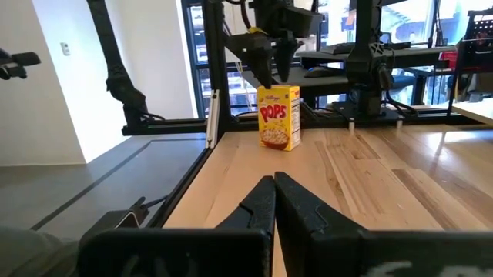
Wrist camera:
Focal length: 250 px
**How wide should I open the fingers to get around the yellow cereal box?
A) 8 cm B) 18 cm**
A

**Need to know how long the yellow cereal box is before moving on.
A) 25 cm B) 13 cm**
B

